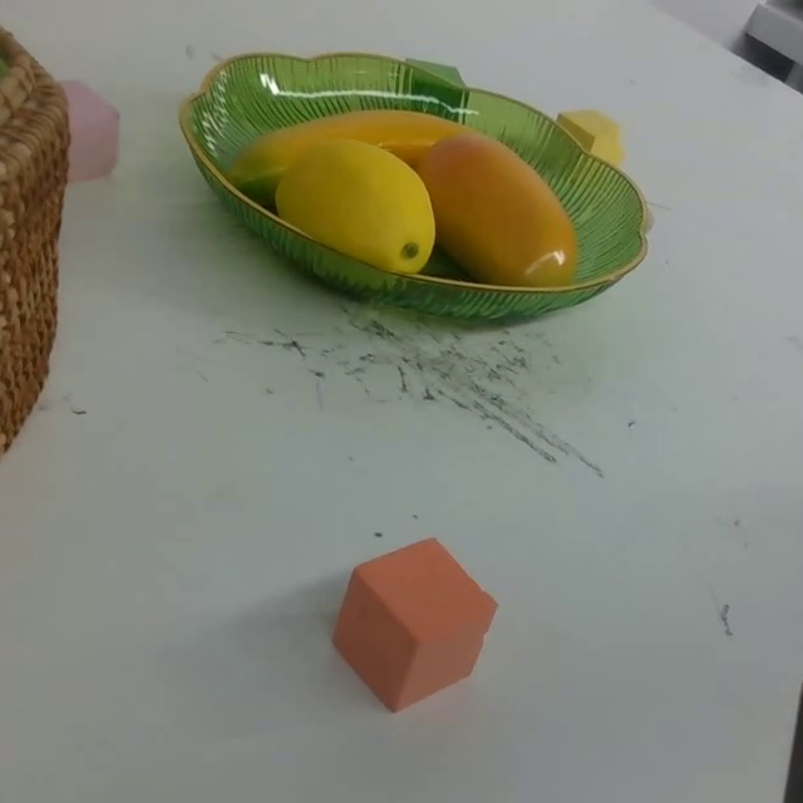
Guess how far the orange cube is from the lens. Use cm. Round it.
Answer:
35 cm
Tell me the width of the orange cube in the real world. Use cm. Round it.
Answer:
5 cm
